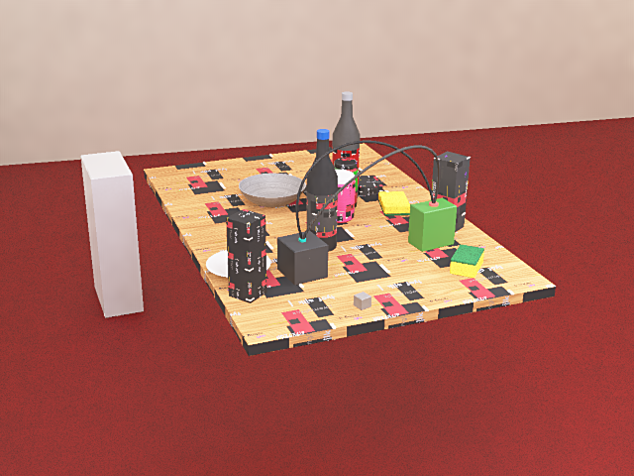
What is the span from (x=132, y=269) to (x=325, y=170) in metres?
1.620

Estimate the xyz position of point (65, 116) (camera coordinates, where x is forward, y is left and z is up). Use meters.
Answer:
(5.131, 1.460, 0.705)

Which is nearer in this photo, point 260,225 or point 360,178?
point 260,225

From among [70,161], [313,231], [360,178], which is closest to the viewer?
[313,231]

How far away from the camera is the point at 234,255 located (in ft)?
6.291

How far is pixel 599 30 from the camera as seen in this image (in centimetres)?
581.2

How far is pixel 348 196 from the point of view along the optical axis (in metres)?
2.315

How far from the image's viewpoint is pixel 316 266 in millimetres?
2029

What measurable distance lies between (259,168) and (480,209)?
2161mm

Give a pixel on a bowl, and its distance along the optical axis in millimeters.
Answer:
[271, 189], 2528 millimeters

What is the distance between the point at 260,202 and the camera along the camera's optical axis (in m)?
2.397

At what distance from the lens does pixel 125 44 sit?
505.2 centimetres

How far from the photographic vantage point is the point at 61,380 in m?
3.153

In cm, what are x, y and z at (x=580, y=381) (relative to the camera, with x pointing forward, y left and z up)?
(318.0, -94.8, -51.6)

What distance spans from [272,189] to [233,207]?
150 millimetres

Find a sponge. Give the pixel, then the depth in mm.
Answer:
(393, 203), 2401 mm

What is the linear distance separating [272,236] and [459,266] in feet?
1.619

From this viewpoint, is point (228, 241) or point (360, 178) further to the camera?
point (360, 178)

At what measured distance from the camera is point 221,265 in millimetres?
2104
